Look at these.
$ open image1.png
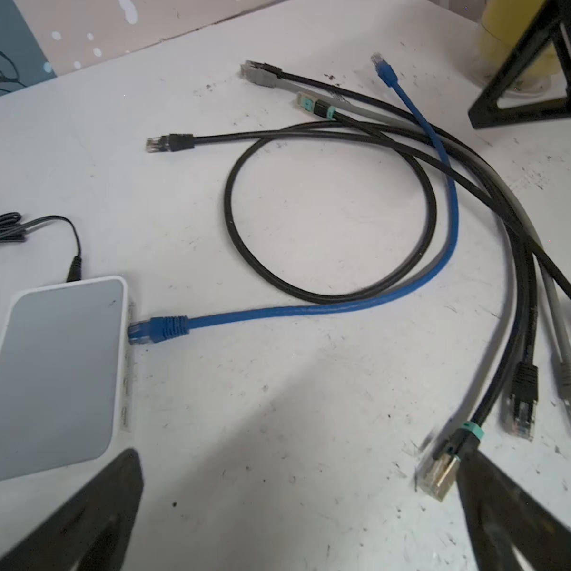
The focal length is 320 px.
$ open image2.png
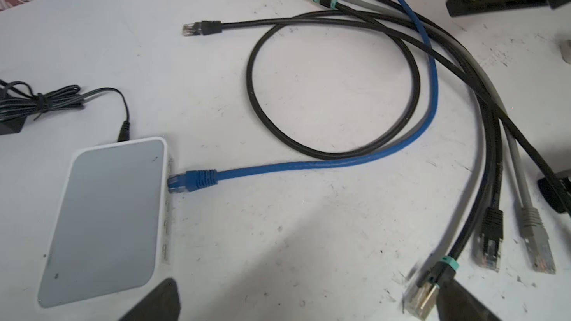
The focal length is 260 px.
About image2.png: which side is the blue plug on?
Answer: left
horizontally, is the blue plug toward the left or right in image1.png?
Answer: left
